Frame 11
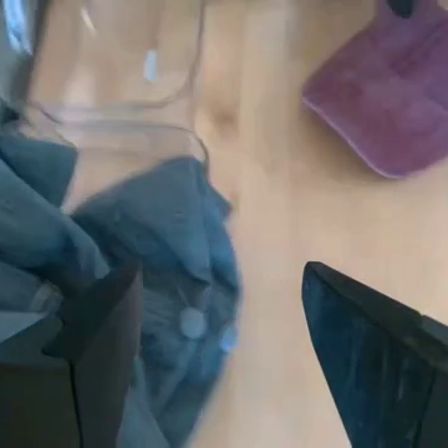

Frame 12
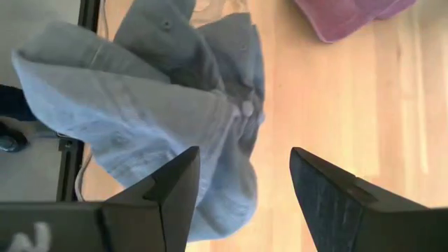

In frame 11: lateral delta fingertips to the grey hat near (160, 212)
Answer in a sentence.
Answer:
The arm's lateral step to align the jaws with the grey hat near (160, 212) is 25 millimeters to the left.
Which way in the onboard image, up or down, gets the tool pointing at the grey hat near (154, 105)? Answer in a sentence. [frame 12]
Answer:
In the gripper's camera frame, the direction toward the grey hat near (154, 105) is up.
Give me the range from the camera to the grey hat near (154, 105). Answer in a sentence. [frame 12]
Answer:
In camera coordinates, the grey hat near (154, 105) has a depth of 143 millimeters.
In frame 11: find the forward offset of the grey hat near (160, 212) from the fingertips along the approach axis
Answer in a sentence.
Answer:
The fingertips would draw even with the grey hat near (160, 212) after a forward move of 130 millimeters.
